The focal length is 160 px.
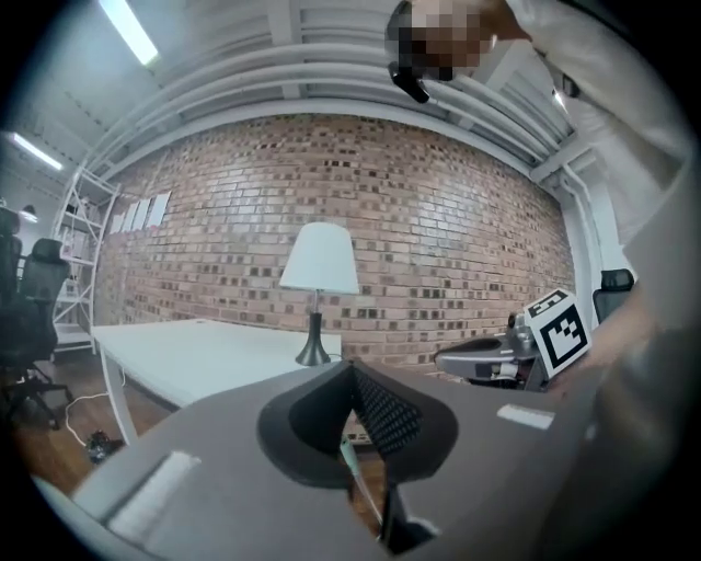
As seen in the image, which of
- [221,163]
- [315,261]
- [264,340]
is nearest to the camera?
[315,261]

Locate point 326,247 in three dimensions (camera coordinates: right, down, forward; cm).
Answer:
(-5.7, -8.0, 38.6)

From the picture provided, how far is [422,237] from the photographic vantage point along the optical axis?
91.6 centimetres

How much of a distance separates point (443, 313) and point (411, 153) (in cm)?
113.5

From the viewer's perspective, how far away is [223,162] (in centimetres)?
87.5

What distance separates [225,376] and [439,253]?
1.089m

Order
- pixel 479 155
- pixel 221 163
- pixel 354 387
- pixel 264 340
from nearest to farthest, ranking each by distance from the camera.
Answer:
pixel 354 387 → pixel 264 340 → pixel 221 163 → pixel 479 155

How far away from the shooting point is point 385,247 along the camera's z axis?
887 millimetres

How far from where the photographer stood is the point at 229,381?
25.1cm

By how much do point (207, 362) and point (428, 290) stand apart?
989mm

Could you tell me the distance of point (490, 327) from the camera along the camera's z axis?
0.895 meters

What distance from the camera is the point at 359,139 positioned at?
0.976m

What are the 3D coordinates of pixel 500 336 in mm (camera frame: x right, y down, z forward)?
(218, 82, 186)

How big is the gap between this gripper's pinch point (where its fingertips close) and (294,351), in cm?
47.3

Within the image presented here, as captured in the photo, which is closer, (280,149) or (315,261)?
(315,261)

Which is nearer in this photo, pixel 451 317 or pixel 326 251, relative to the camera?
pixel 326 251

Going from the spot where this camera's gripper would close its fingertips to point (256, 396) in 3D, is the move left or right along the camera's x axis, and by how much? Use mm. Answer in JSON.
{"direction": "left", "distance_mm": 49}

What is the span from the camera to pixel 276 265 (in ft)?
2.715

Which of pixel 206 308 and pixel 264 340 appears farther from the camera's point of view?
pixel 206 308

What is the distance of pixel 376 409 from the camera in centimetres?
7.4

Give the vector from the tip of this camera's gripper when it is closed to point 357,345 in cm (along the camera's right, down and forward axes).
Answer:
(2.7, 28.1, 70.4)

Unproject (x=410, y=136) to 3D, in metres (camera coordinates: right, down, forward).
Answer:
(0.475, -1.156, 1.028)

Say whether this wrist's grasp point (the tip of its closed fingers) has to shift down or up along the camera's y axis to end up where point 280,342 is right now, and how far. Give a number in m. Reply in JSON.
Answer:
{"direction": "down", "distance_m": 0.183}

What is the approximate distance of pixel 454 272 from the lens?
91.0 cm

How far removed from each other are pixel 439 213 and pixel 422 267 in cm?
40.7

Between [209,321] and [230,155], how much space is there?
3.861 ft

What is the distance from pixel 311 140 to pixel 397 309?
126.0 centimetres
